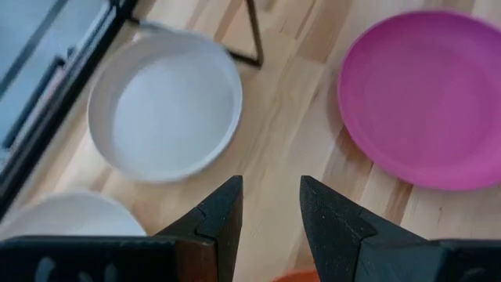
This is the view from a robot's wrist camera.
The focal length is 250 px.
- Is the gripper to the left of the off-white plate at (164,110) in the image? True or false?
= false
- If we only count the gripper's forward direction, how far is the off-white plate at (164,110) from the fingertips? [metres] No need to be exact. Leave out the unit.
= 0.21
